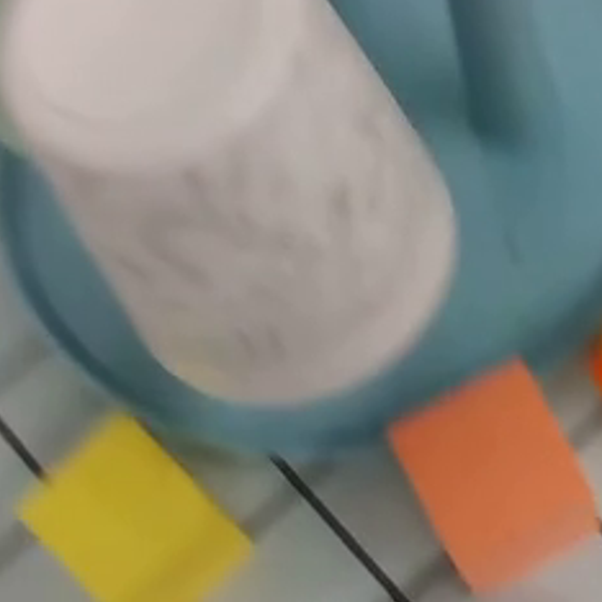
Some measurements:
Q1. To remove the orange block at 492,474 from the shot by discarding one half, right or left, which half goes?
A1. Right

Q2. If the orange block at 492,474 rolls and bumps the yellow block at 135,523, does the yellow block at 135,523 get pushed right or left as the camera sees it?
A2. Left

